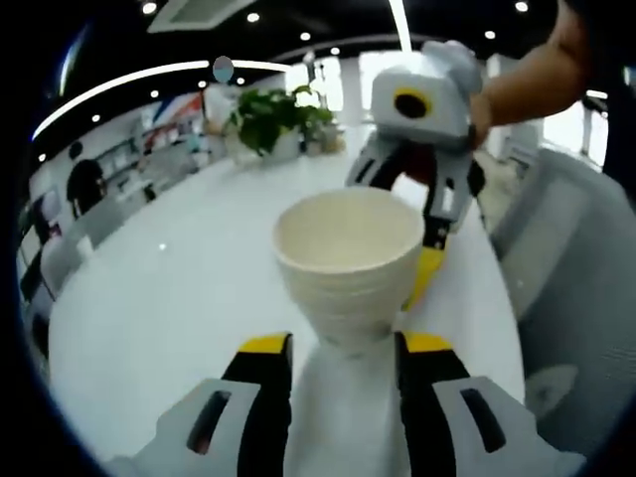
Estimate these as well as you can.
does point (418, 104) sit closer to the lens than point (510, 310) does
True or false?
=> True
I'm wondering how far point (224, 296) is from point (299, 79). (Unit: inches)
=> 249.6
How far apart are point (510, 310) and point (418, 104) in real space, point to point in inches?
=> 8.1
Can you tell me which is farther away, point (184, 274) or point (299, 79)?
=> point (299, 79)
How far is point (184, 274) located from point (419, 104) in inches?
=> 13.6
